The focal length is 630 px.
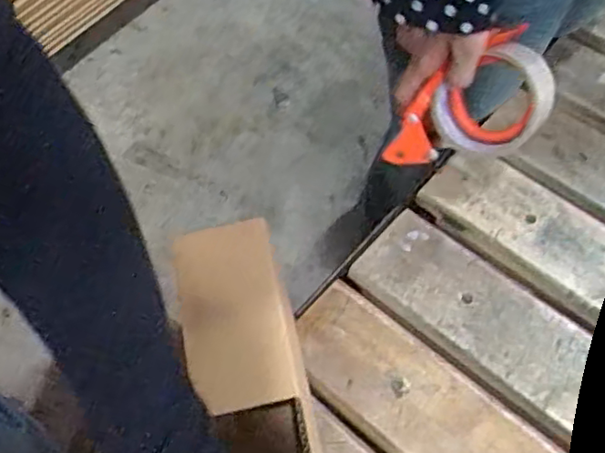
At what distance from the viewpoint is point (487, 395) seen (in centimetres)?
51.0

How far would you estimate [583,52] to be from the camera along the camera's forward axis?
2.172ft

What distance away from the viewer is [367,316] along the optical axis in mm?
545

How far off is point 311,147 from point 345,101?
0.390ft

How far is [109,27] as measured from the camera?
152.2cm

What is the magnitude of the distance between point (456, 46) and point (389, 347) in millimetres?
245

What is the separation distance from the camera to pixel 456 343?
1.739ft

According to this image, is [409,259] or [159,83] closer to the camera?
[409,259]

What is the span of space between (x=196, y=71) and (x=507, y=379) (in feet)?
3.80

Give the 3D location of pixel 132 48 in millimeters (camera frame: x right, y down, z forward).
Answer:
(-413, -433, 1539)

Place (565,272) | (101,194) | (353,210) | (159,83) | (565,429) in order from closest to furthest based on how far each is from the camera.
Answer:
(101,194)
(565,429)
(565,272)
(353,210)
(159,83)

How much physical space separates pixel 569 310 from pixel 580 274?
3.5cm

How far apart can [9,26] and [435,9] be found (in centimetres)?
27.4

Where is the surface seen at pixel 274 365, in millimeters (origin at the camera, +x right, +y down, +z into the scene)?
(-20, 98, 447)

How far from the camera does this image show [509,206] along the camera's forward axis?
1.912 ft

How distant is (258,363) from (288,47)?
3.560ft

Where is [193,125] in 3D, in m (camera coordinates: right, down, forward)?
(-0.245, -0.229, 1.426)

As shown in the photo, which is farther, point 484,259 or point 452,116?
point 484,259

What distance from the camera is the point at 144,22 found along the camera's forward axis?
4.967ft

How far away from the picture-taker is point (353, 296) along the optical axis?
0.56 meters

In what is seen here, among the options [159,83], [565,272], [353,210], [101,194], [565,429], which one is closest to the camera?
[101,194]

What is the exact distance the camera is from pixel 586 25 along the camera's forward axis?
66.7 centimetres
